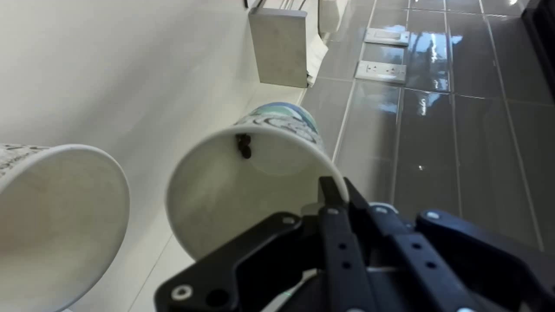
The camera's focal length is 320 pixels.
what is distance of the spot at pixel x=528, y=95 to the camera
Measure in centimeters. 65.4 cm.
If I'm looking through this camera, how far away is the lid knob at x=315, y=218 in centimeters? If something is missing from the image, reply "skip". skip
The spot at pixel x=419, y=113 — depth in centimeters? 63.9 cm.
